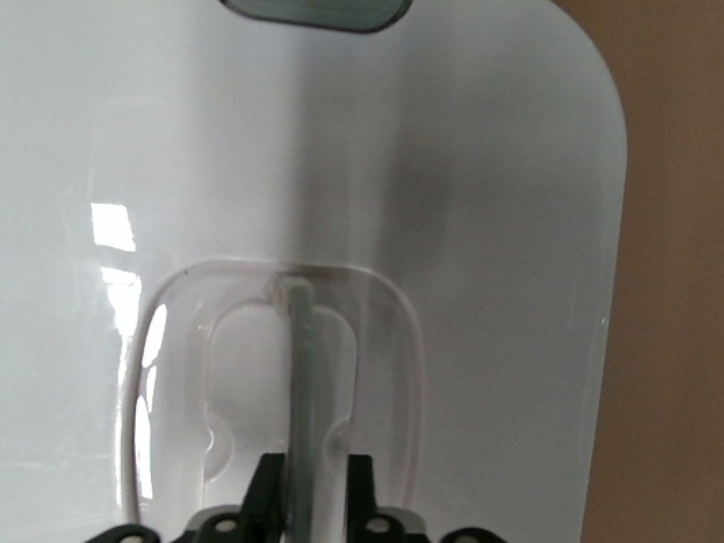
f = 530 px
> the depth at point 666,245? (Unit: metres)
I'd say 0.33 metres.
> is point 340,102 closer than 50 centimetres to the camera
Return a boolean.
True
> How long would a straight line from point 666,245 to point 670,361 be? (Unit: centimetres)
Close to 8 centimetres.
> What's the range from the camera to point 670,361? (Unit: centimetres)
Approximately 34 centimetres.
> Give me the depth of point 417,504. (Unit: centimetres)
25 centimetres from the camera.
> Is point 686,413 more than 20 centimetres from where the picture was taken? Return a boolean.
True
